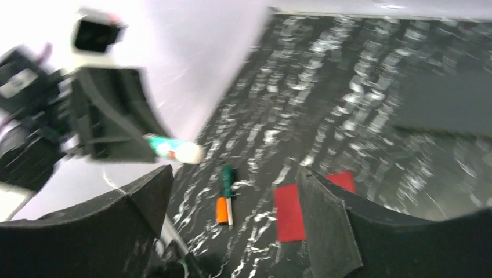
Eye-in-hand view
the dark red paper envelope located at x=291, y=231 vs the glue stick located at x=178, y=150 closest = glue stick
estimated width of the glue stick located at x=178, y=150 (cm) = 1.9
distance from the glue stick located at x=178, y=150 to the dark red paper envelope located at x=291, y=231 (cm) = 34.6
